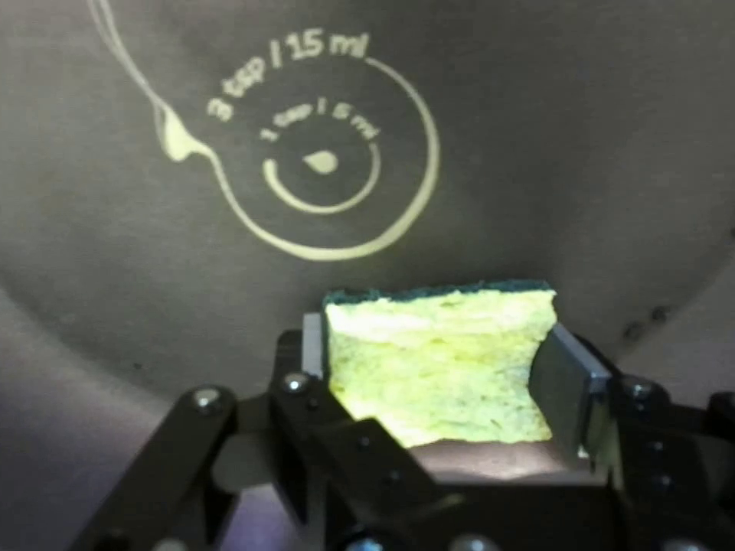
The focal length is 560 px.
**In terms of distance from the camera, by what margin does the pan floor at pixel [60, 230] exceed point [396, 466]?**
66 mm

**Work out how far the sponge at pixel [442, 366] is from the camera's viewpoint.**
160 mm

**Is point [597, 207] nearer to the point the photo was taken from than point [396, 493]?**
nope

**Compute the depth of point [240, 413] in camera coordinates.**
114 mm

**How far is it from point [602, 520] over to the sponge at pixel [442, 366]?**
73 mm

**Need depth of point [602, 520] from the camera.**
90 mm

